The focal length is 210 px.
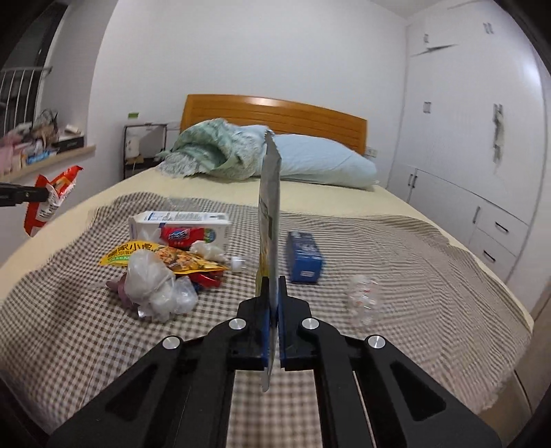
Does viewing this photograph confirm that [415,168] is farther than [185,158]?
Yes

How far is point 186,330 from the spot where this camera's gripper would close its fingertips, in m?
0.215

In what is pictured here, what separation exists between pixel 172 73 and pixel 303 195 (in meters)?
1.770

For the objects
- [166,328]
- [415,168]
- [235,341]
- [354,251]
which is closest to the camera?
[235,341]

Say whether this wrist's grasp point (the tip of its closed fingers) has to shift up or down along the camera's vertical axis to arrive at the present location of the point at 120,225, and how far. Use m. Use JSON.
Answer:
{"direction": "up", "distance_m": 0.044}

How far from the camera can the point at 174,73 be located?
1.450 metres

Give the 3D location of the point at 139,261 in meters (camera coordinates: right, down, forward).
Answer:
(-0.179, 0.044, 0.241)

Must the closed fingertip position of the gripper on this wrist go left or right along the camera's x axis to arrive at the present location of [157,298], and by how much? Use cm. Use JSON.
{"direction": "left", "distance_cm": 16.3}

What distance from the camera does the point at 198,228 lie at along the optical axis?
0.407 metres

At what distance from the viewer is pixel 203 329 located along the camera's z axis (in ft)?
0.893

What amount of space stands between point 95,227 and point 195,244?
0.347 meters

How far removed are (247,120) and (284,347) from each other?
190.4 cm

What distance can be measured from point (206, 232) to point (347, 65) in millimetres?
2155

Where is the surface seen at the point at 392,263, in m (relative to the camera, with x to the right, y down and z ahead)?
(0.342, 0.100, 0.536)

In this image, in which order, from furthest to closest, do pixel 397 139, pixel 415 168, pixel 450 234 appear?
pixel 397 139, pixel 415 168, pixel 450 234

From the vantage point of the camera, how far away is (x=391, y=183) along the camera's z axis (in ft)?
6.650

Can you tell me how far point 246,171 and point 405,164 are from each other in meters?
1.679

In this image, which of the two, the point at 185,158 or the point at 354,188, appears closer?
the point at 185,158

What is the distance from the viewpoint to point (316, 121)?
1.733 metres

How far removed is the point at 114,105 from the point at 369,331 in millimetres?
2144

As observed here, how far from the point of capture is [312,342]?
0.244 ft

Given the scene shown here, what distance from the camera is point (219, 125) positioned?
1.001 meters

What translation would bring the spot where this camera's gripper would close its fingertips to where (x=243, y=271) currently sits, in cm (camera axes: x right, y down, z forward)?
(-6.1, 4.9, 29.0)

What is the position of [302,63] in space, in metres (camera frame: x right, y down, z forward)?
(0.268, -1.546, 1.537)

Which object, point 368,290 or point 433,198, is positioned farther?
point 433,198

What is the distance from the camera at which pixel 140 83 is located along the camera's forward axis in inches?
56.04

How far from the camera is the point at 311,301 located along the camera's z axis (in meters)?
0.375
